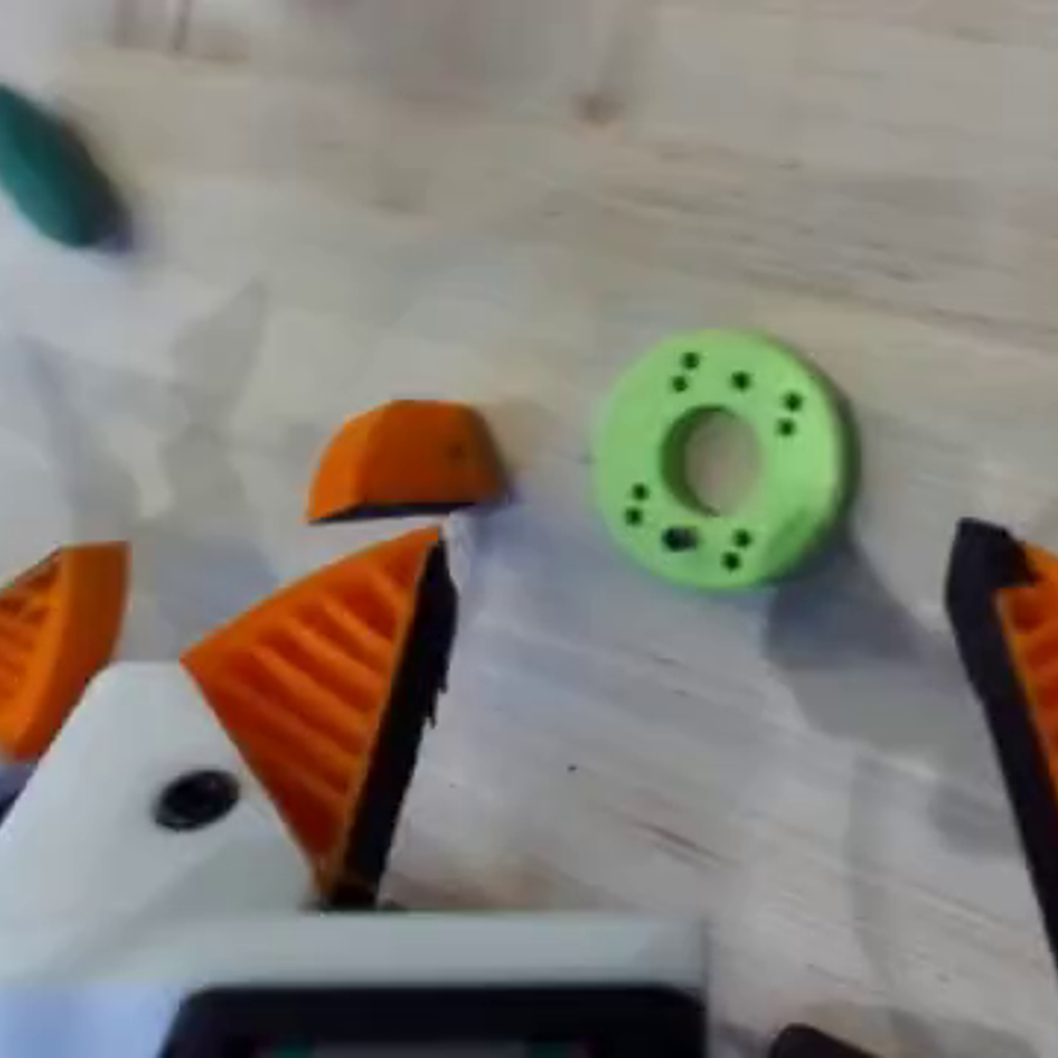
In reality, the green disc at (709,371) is 3.5 inches wide.
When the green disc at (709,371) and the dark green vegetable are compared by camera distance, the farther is the dark green vegetable.
